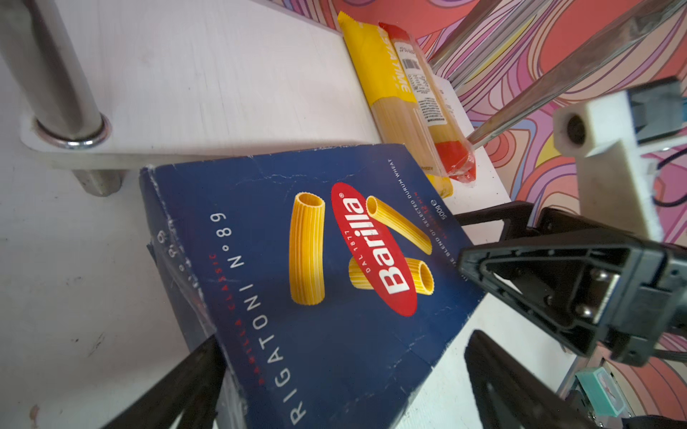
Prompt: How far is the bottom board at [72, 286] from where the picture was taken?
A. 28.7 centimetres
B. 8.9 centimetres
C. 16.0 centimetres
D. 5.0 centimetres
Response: C

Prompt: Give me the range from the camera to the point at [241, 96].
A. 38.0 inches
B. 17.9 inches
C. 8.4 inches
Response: C

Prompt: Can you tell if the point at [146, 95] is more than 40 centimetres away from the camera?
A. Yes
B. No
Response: B

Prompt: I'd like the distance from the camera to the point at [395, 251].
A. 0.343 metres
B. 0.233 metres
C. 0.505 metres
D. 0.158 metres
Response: D

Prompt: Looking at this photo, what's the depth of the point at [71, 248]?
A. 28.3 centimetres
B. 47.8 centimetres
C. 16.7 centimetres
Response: C

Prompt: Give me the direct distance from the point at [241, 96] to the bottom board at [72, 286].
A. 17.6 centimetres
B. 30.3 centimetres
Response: A

